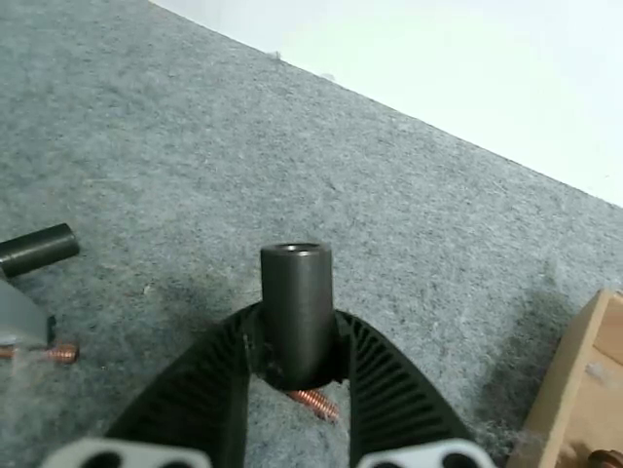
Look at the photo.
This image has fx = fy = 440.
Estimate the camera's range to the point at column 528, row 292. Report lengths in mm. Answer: about 292 mm
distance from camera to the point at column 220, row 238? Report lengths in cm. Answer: about 26.1 cm
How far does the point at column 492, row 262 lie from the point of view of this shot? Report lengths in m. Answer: about 0.306 m
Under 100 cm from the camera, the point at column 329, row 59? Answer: yes
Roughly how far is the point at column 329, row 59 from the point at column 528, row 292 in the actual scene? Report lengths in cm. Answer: about 29.1 cm
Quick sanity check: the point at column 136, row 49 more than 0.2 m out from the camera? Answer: yes
